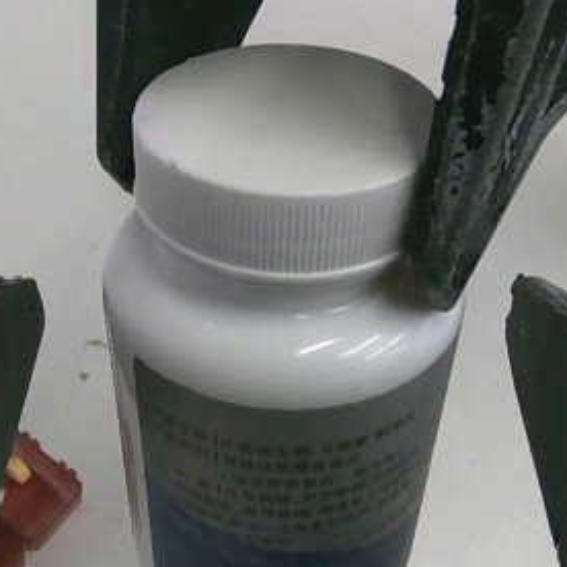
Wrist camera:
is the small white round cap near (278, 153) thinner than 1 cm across no
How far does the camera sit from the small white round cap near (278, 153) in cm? 9.1
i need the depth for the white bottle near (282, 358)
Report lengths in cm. 9.4
